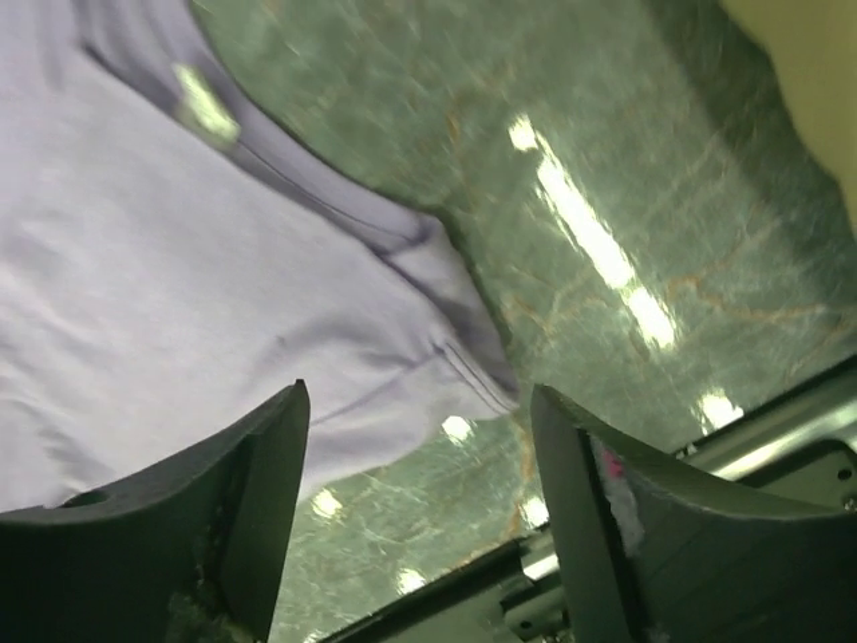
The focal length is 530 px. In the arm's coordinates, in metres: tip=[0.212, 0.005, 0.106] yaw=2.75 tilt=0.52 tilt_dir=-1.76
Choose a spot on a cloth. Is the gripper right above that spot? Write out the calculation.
Cloth: pixel (182, 277)
Going straight down, the gripper lands at: (442, 306)
Error right in the image: about -0.122 m
Error up in the image: about 0.006 m
Image right, in the arm's axes = (cos(yaw), sin(yaw)) = (cos(2.75), sin(2.75)) = (-0.924, 0.382)
Image up, in the arm's axes = (-sin(yaw), cos(yaw)) = (-0.382, -0.924)
Move = error right * image right + error up * image up = -0.122 * (-0.924, 0.382) + 0.006 * (-0.382, -0.924) = (0.110, -0.052) m
New position = tip + move = (0.212, 0.005) + (0.110, -0.052) = (0.322, -0.047) m
Length of the move = sqrt(0.110^2 + (-0.052)^2) = 0.122 m
Lined up (within 0.02 m)? 0.122 >= 0.02, so no
